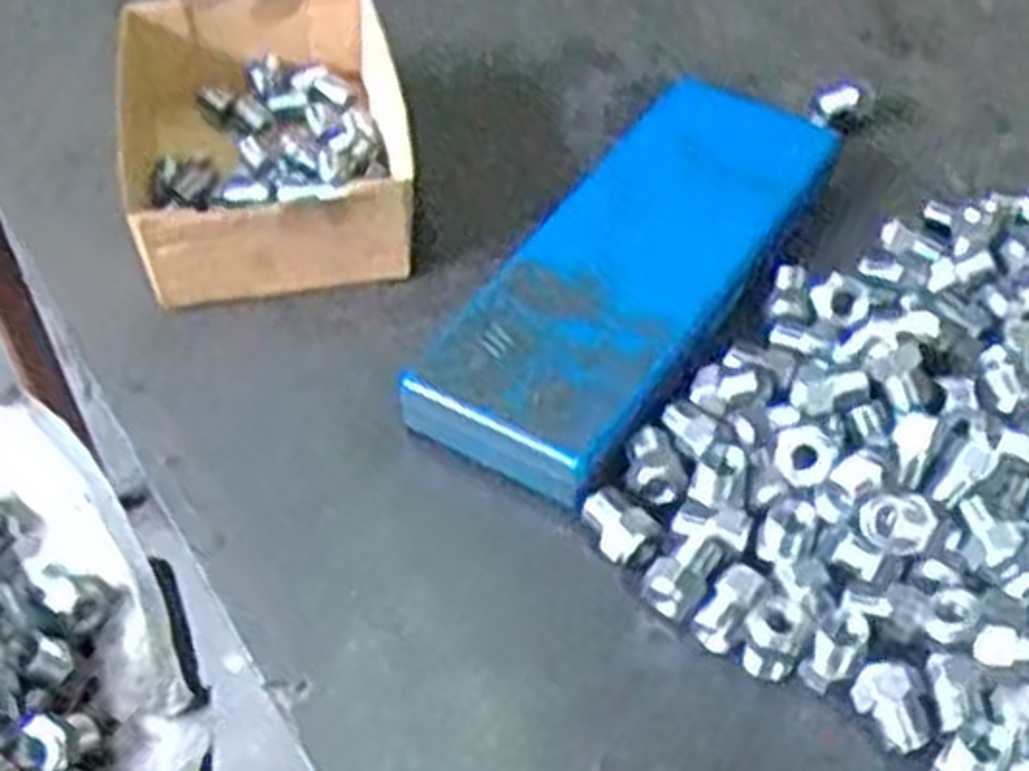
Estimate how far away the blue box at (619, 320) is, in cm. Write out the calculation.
Edge pixels: (755, 100), (477, 465)
True span ~ 20.0 cm
Apparent span = sqrt((755 - 477)**2 + (465 - 100)**2) = 459 px
Focal length ~ 1400 px
Depth = focal length * true span / apparent span = 1400 * 20.0 / 459 = 61.0 cm
